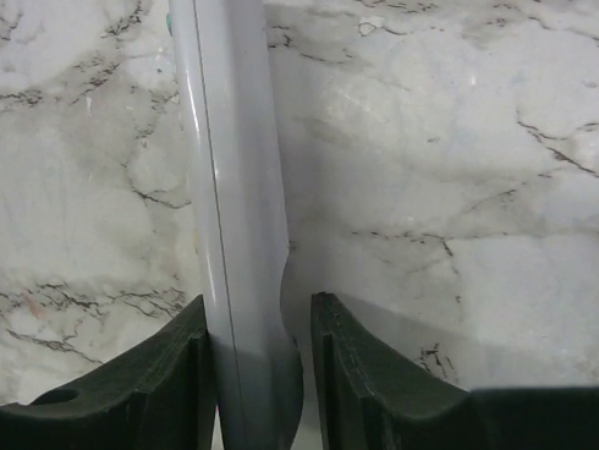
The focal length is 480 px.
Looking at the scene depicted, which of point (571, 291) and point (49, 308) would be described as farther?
point (49, 308)

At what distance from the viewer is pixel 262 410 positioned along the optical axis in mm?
107

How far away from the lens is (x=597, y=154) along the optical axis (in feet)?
0.419

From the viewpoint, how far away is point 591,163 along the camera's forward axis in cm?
12.8

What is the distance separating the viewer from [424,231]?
0.465 ft

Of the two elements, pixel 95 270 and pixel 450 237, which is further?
pixel 95 270

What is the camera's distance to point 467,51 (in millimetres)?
135

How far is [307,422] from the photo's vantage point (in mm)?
157

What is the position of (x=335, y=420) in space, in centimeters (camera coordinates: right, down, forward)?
(0.8, 4.1, 10.0)

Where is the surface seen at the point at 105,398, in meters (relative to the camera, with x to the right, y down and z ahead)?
(-0.029, 0.026, 0.070)

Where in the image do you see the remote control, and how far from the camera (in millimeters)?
[235,192], 107 millimeters

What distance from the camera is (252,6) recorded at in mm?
119

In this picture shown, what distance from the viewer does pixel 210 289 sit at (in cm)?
10.8

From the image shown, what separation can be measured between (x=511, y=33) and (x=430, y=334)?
0.087m

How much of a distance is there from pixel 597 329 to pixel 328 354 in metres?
0.078

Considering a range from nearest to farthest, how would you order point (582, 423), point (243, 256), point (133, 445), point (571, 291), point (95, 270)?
1. point (582, 423)
2. point (133, 445)
3. point (243, 256)
4. point (571, 291)
5. point (95, 270)

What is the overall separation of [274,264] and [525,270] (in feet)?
0.238

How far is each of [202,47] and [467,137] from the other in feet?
0.250
